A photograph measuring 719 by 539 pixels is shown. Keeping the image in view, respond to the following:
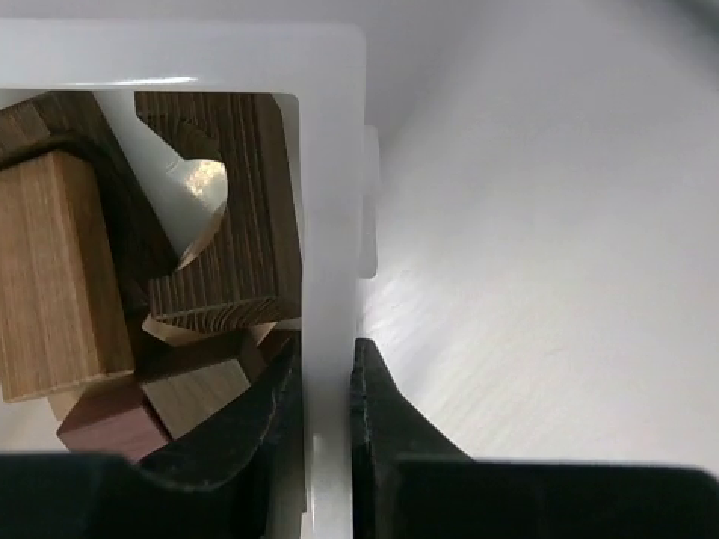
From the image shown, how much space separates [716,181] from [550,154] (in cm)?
5.4

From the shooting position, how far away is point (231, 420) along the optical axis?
9.2 cm

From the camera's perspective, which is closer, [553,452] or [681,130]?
[681,130]

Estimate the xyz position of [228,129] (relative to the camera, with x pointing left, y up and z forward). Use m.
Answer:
(0.029, 0.032, 0.134)

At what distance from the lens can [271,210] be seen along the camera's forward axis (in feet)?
0.453

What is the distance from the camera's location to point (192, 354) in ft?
0.520

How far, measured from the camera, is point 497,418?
223mm

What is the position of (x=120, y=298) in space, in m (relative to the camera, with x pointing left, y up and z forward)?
(0.066, -0.008, 0.162)

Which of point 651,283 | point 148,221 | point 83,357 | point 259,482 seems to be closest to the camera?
point 259,482

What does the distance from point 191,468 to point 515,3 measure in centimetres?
14.7

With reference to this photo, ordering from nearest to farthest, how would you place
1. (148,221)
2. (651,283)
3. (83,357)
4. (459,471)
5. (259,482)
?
(459,471) < (259,482) < (83,357) < (148,221) < (651,283)

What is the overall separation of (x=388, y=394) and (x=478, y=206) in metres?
0.098

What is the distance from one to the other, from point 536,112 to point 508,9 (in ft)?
0.098

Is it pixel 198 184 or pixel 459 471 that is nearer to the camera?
pixel 459 471

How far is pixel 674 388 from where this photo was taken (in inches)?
8.59

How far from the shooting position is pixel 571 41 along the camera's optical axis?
167mm

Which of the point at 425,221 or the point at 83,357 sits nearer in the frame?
the point at 83,357

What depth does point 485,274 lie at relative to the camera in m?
0.197

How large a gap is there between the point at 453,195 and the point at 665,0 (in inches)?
3.08

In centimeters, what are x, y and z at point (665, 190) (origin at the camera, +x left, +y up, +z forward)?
(-9.5, 2.4, 18.6)

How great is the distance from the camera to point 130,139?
0.557 feet

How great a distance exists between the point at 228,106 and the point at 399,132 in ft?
0.197

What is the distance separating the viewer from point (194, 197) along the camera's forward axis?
0.177 m
